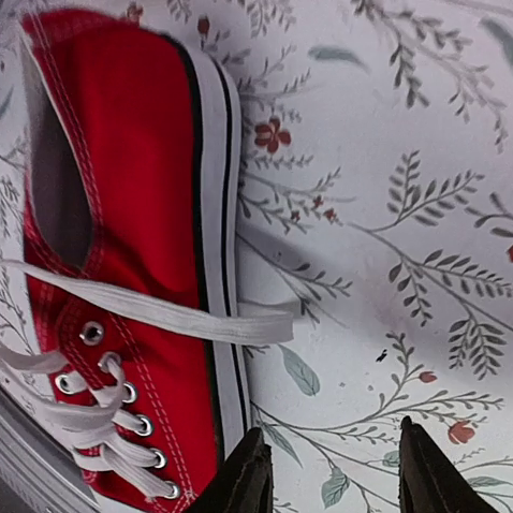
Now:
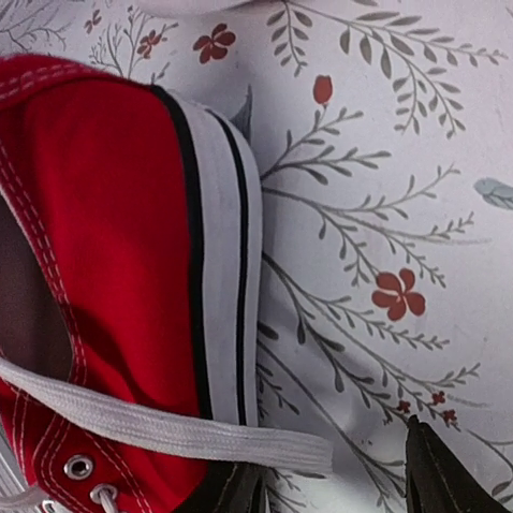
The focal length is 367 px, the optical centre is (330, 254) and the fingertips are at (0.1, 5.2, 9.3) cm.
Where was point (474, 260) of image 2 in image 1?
[318, 98]
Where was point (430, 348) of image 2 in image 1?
[301, 166]
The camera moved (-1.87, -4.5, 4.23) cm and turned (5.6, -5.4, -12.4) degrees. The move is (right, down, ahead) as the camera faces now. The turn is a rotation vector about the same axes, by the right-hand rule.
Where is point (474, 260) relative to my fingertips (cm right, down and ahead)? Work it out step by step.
In image 1: (318, 98)
Lens distortion: too large to triangulate
Depth by eye ≈ 8.9 cm
Right of the camera ≈ 3.7 cm
Down from the camera ≈ 0.1 cm
From the fingertips = (right, down, depth) - fingertips = (3.7, 0.1, 8.9) - (0.1, 5.2, 9.3) = (3.6, -5.1, -0.4) cm
Between the fingers? no
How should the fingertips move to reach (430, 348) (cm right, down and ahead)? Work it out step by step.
In image 1: (301, 166)
Lens distortion: small
With the camera's turn undone = (301, 166) rotated by (-5.6, 5.4, 12.4) degrees = (351, 203)
Shift in y = 203 - 348 = -145 px
Pixels from centre = 203 - 254 = -51 px
Depth = (focal length * move down - pixels from centre * move ahead) / shift = (367 * (-4.5) - (-51) * 4.23) / (-145) = (-1651.5 - (-215.73)) / (-145) = -1435.77 / (-145) = 9.9 cm
Right of the camera = (x - centre x) * depth / focal length = (430 - 330) * 9.9 / 367 = 2.7 cm
Down from the camera = (y - centre y) * depth / focal length = (348 - 254) * 9.9 / 367 = 2.5 cm
From the fingertips = (right, down, depth) - fingertips = (2.7, 2.5, 9.9) - (0.1, 5.2, 9.3) = (2.6, -2.7, 0.6) cm
Between the fingers? no
